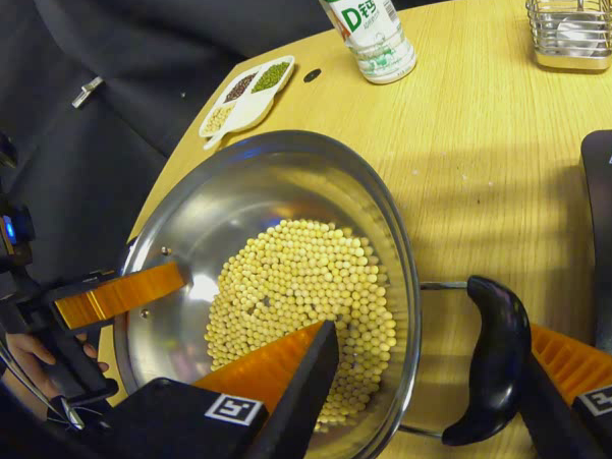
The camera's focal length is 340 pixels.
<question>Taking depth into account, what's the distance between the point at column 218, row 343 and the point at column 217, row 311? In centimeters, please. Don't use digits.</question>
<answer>Three centimetres.</answer>
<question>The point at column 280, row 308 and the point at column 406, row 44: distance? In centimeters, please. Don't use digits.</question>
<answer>Thirty-one centimetres.</answer>
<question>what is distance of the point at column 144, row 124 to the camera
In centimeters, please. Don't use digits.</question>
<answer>Eighty-six centimetres.</answer>
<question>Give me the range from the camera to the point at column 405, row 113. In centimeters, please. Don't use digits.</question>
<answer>Twenty-seven centimetres.</answer>
